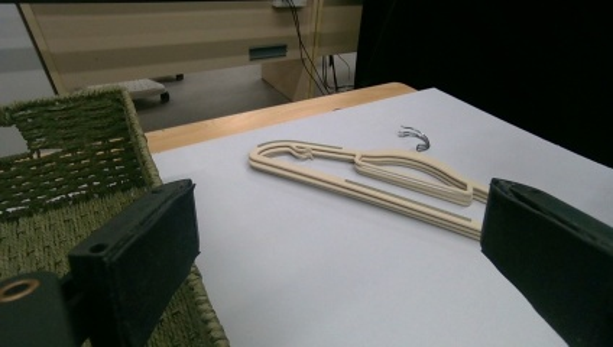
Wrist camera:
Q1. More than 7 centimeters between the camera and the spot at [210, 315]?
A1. Yes.

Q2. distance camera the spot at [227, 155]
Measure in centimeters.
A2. From the lens, the spot at [227, 155] is about 43.7 centimeters away.

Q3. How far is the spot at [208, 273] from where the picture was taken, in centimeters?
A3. From where the picture was taken, the spot at [208, 273] is about 28.5 centimeters away.

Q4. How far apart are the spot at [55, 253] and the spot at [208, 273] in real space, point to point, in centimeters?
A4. The vector from the spot at [55, 253] to the spot at [208, 273] has a length of 13.9 centimeters.

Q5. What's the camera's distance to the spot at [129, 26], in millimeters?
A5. The camera is separated from the spot at [129, 26] by 1207 millimeters.

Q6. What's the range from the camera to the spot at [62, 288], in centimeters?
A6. Seen from the camera, the spot at [62, 288] lies at a depth of 5.6 centimeters.

